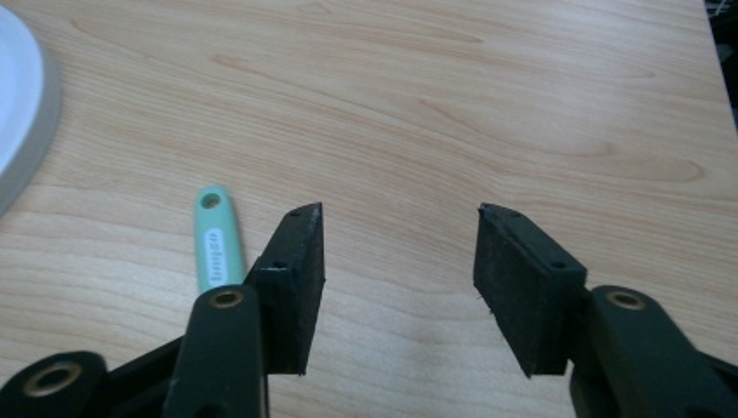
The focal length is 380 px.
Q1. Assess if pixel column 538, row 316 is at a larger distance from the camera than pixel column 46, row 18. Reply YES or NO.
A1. NO.

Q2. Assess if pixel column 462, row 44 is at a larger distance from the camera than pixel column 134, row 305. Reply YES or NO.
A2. YES.

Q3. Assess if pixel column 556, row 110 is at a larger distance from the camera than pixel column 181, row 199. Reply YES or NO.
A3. YES.

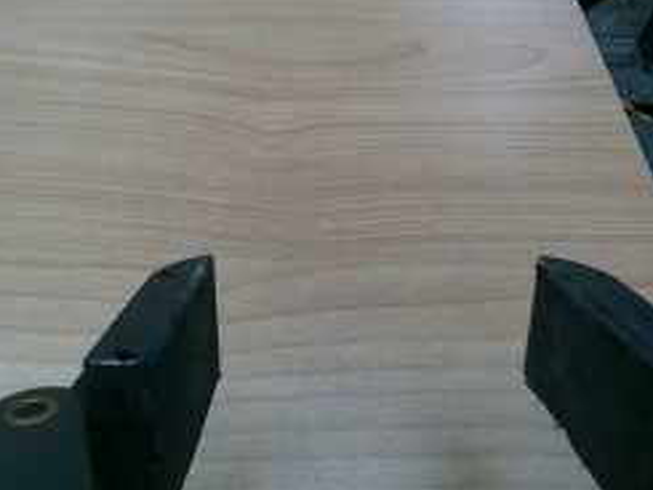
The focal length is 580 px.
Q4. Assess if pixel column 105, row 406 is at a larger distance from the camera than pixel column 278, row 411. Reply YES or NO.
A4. NO.

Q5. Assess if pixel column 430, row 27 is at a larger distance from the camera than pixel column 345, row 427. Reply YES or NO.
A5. YES.

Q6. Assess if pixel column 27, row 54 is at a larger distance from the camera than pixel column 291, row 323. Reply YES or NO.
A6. YES.

